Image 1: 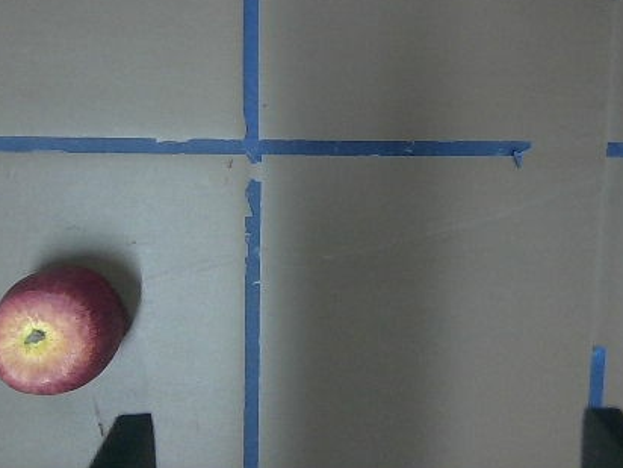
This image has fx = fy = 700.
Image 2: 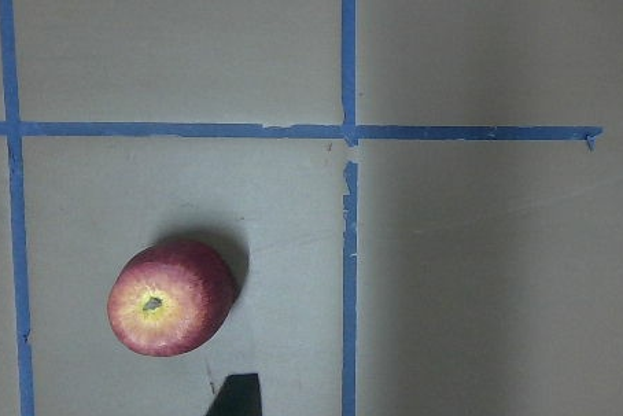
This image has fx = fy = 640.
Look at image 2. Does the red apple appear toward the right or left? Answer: left
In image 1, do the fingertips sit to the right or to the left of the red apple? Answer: right
